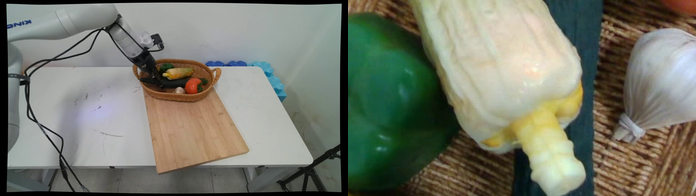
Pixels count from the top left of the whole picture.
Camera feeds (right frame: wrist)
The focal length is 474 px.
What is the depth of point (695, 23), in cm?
25.6
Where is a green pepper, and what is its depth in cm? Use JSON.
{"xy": [362, 100], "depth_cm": 18.6}
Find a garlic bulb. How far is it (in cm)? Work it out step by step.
Pixel: (672, 76)
Endpoints: (667, 127), (687, 32)
Apparent size = √((687 − 667)² + (127 − 32)²) = 97 px
Actual size ≈ 4.5 cm
Depth = focal length × actual size / apparent size = 474 × 4.5 / 97 = 22.0 cm
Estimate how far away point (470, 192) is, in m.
0.259
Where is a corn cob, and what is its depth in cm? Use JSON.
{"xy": [500, 61], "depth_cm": 16.5}
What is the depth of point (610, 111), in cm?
26.0
